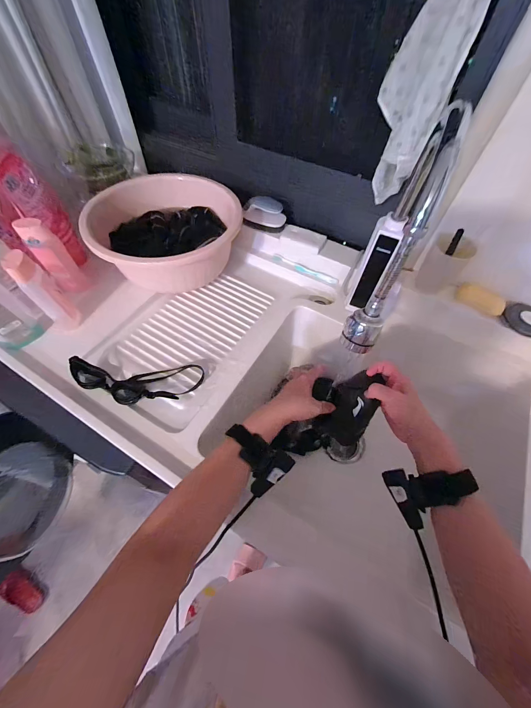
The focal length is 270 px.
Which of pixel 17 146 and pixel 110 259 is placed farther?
pixel 17 146

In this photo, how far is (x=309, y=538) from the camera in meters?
0.712

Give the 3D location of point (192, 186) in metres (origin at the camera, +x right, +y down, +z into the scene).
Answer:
(-0.168, -0.384, 0.627)

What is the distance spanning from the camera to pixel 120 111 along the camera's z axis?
727 millimetres

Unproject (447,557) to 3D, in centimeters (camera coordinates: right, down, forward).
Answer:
(20.9, 23.5, 30.5)

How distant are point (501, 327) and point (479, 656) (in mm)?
532

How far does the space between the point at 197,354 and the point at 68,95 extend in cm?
72.6

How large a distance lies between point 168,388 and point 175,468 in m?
0.151

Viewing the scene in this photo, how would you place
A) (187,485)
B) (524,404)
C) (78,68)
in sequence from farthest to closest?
(78,68), (524,404), (187,485)

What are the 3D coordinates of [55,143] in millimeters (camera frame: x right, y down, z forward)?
(-517, -516, 673)

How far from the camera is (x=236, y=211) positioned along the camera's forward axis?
1.947 ft

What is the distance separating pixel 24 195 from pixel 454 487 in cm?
85.4

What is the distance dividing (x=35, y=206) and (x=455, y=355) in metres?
0.944

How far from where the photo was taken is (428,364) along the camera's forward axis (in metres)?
0.650

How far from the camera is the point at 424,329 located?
2.070 ft

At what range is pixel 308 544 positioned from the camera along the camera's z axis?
70.7 cm

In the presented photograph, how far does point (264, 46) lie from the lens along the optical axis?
542 mm

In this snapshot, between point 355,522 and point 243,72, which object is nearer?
point 243,72

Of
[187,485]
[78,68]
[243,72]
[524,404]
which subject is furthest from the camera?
[78,68]

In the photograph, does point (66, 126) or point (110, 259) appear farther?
point (66, 126)

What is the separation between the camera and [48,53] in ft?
1.986

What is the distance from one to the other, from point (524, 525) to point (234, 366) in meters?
0.533

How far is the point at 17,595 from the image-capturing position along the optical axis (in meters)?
1.024
